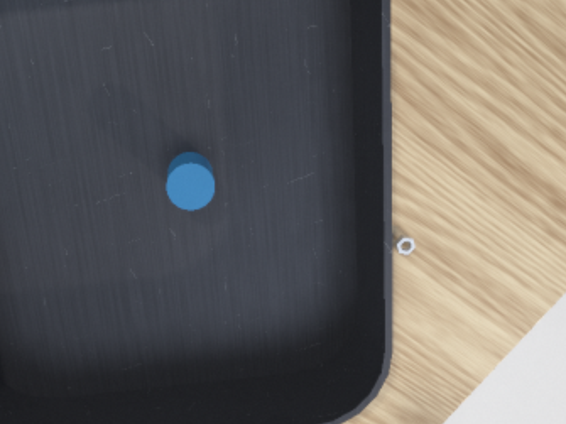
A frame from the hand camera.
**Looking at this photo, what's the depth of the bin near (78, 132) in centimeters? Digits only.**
33.3

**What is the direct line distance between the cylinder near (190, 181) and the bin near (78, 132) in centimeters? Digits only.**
6.9

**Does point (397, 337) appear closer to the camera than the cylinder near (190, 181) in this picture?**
No

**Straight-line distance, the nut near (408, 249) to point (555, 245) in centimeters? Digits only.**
9.0

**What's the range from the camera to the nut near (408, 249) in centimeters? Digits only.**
38.1

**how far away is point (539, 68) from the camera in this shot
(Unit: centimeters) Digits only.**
36.4

